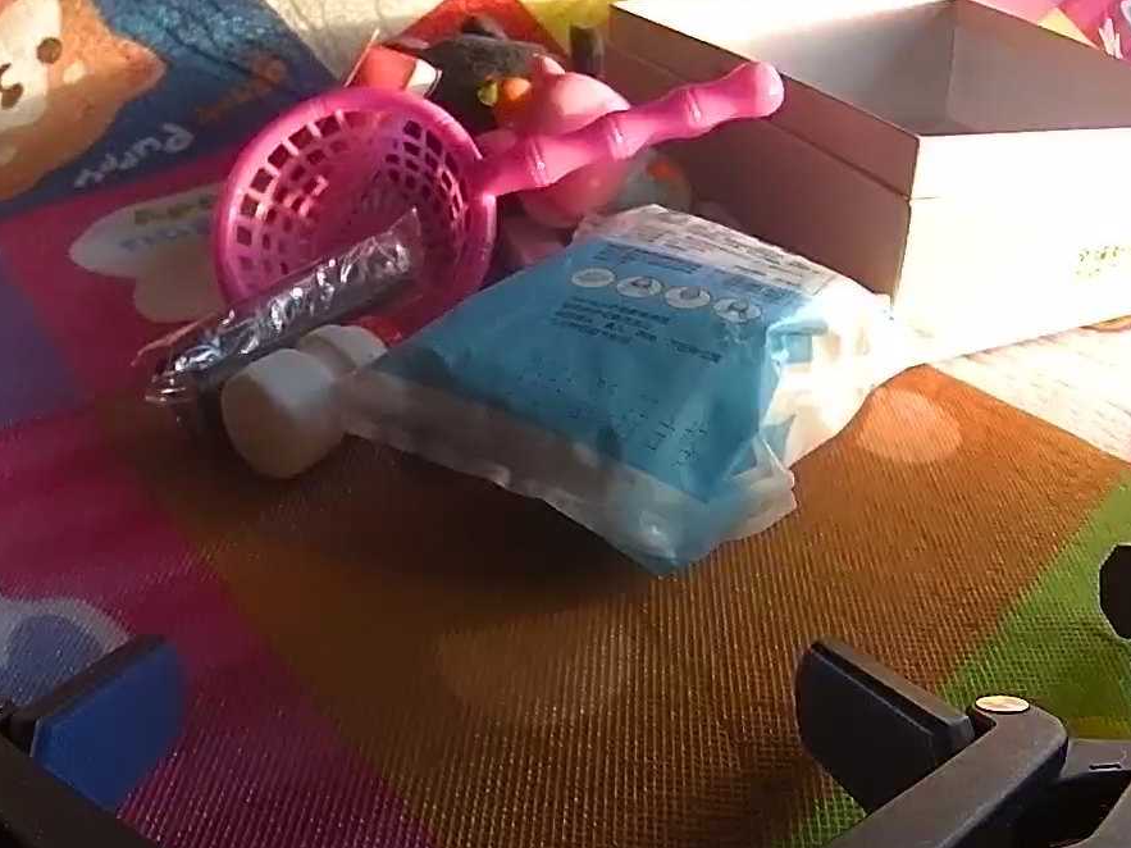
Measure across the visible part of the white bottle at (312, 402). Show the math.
Actual size ≈ 2.4 cm
Edges: (281, 350), (338, 444)
Size in pixels = √((338 − 281)² + (444 − 350)²) = 110 px
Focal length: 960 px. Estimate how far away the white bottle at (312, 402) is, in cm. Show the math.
Distance = focal length × actual size / size in pixels = 960 × 2.4 / 110 = 20.9 cm
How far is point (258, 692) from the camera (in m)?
0.162
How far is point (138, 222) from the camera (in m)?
0.375
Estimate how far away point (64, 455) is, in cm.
22.7
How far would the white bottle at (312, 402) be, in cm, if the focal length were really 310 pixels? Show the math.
Distance = focal length × actual size / size in pixels = 310 × 2.4 / 110 = 6.8 cm
